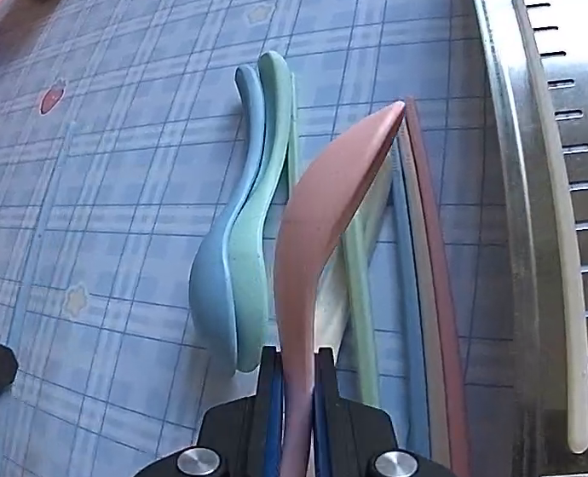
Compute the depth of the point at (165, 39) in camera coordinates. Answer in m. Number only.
0.316
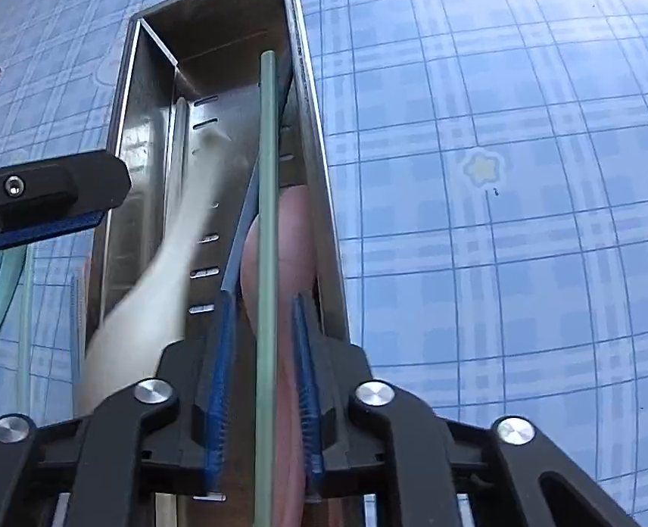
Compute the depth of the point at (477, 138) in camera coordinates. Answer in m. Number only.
0.183
